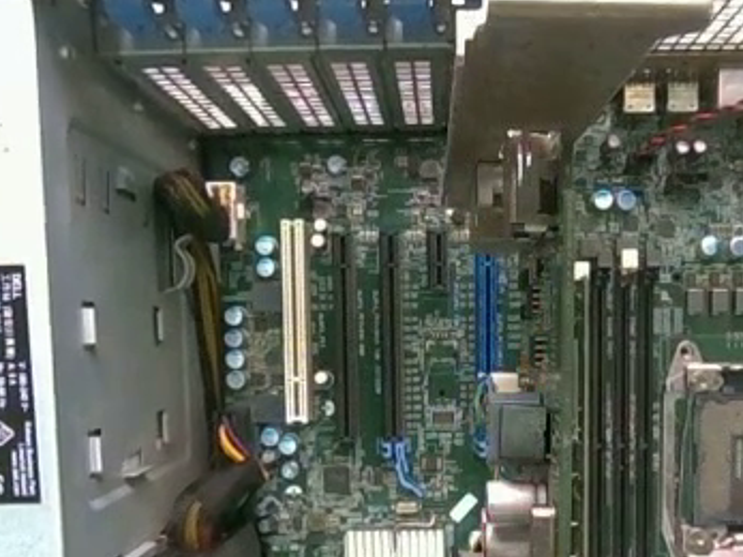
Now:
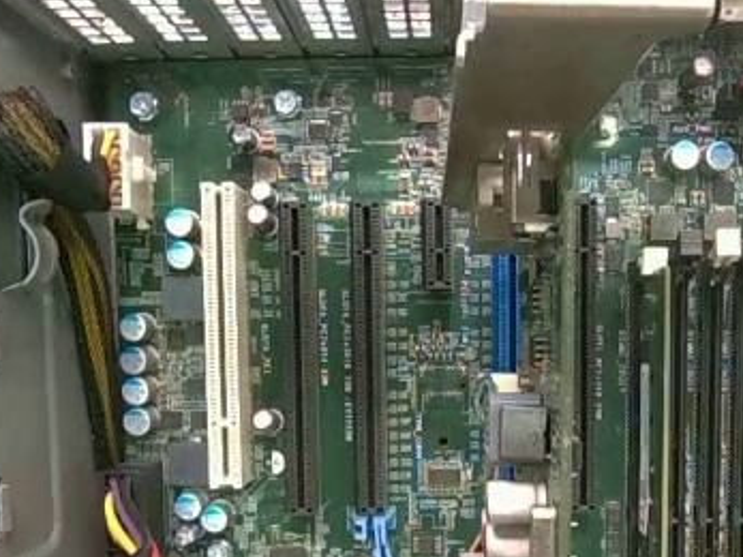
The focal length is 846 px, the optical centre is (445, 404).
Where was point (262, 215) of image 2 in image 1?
[320, 240]
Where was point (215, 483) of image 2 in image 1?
[289, 419]
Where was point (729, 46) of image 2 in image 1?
[633, 125]
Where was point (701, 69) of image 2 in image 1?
[613, 143]
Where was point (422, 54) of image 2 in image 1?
[427, 131]
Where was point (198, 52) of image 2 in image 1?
[276, 131]
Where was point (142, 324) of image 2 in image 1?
[239, 314]
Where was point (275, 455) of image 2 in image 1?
[327, 402]
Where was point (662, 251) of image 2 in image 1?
[586, 264]
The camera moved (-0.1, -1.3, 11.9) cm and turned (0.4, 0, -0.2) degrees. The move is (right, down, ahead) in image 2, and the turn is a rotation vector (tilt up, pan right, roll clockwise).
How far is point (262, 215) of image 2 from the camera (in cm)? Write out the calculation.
Same point in image 1: (320, 240)
Lens distortion: small
Corrected for the turn = (320, 240) rotated by (-0.4, 0, 0.2) degrees = (321, 246)
Shift in x = 321 - 262 = 59 px
Pixels from centre = 321 - 445 = -124 px
Depth = (focal length * move right - pixels from centre * move ahead) / shift = (846 * (-0.1) - (-124) * 11.9) / 59 = (-84.6 - (-1475.6)) / 59 = 1391 / 59 = 23.6 cm
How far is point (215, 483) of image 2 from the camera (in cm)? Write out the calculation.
Same point in image 1: (289, 419)
Lens distortion: small
Corrected for the turn = (289, 419) rotated by (-0.4, 0, 0.2) degrees = (289, 424)
Shift in x = 289 - 215 = 74 px
Pixels from centre = 289 - 445 = -156 px
Depth = (focal length * move right - pixels from centre * move ahead) / shift = (846 * (-0.1) - (-156) * 11.9) / 74 = (-84.6 - (-1856.4)) / 74 = 1771.8 / 74 = 23.9 cm
